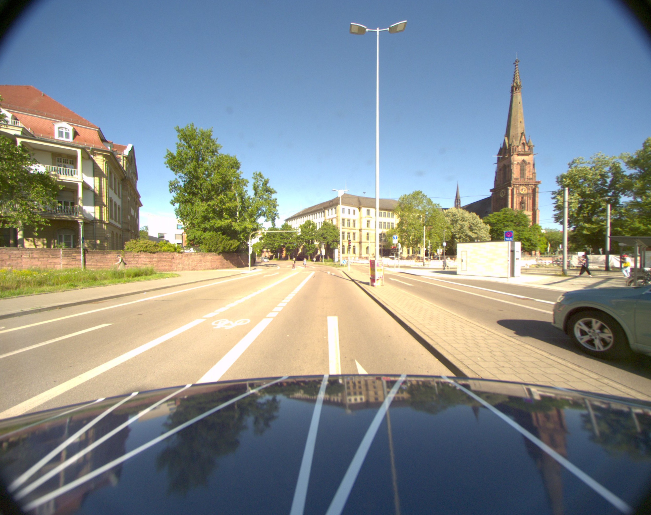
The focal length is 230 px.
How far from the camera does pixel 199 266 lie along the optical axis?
28.4 meters

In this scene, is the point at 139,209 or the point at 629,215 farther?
the point at 139,209

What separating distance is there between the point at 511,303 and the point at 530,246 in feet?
295

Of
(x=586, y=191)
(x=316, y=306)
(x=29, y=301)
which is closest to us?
(x=316, y=306)

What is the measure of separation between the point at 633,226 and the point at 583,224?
5242 millimetres

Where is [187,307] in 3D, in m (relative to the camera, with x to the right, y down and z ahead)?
(-5.18, 1.75, 8.51)

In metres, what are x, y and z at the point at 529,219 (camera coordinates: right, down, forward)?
(70.83, -14.01, 79.80)

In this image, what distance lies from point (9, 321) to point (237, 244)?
83.6 ft

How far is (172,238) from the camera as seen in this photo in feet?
253

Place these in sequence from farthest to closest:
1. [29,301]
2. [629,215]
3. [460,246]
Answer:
[629,215] → [460,246] → [29,301]

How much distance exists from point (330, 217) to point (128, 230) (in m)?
54.6

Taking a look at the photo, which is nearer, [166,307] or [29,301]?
[166,307]

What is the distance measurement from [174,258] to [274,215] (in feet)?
50.2

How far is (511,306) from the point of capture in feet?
26.3

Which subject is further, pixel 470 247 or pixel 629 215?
pixel 629 215

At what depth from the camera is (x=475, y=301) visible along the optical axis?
861 cm

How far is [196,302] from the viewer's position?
9.32 meters

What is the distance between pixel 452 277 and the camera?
1767 centimetres

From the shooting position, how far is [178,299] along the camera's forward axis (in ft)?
33.0

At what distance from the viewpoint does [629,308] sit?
3108 millimetres

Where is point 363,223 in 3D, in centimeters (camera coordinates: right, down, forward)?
(1294, -1268, 7981)

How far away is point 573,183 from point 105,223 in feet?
251

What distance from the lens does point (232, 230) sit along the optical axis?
104ft
